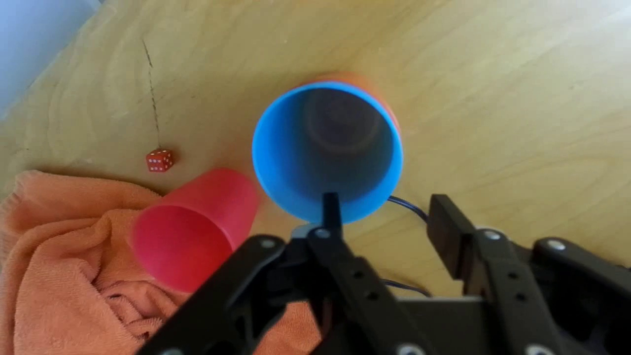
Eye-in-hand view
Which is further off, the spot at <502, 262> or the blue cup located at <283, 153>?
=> the blue cup located at <283, 153>
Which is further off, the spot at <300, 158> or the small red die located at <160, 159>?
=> the small red die located at <160, 159>
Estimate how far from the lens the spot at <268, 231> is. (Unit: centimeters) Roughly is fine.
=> 34 cm
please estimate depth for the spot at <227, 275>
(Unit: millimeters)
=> 101 mm
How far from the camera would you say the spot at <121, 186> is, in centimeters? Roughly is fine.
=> 33 cm
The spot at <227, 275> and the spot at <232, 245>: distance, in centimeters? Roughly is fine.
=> 14 cm
